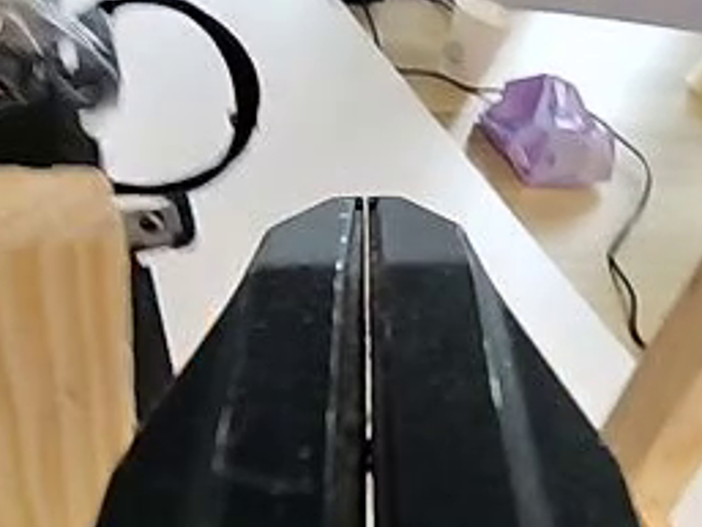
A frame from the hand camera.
dist the point at 304,298 to the point at 479,293? (in millimetres)
Answer: 16
If I'm looking through this camera, how far away is the point at 252,282? (in millimetres)
Answer: 76
Does the gap between the lens and the point at 34,195 exceed 60mm? Answer yes or no.
Answer: yes
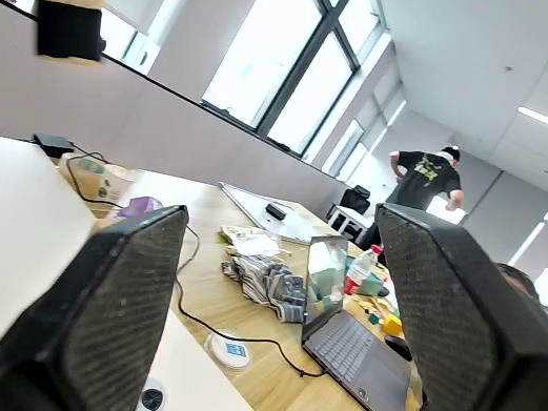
dist the point at 93,223 to the point at 115,212? (in millimetres)
Answer: 99
If I'm looking through this camera, how far away is the point at 372,405? (in millimetres)
Answer: 655
Does the gap between the lens and the point at 93,223 exceed 400mm? Answer yes or no.
Answer: yes
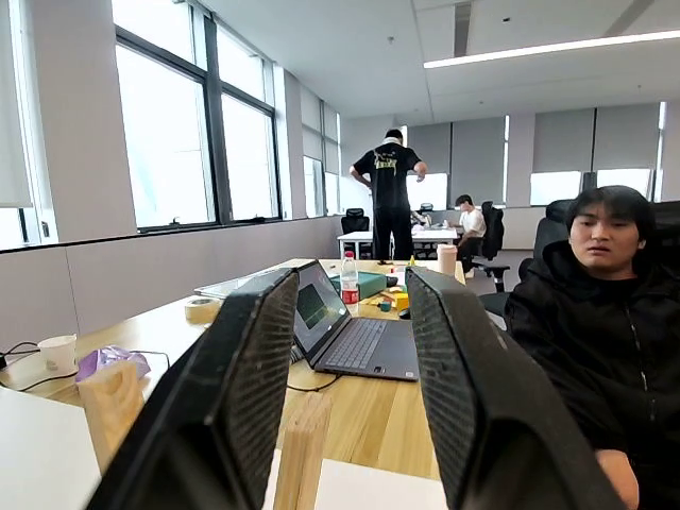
dist the point at 411,408 to the point at 396,315? (in millimetres)
Answer: 560
If I'm looking through this camera, how far away is the point at 457,305? (in millimetres)
Answer: 69
Does the gap between the lens and the point at 244,436 exceed 30mm? Answer yes or no.
Answer: yes
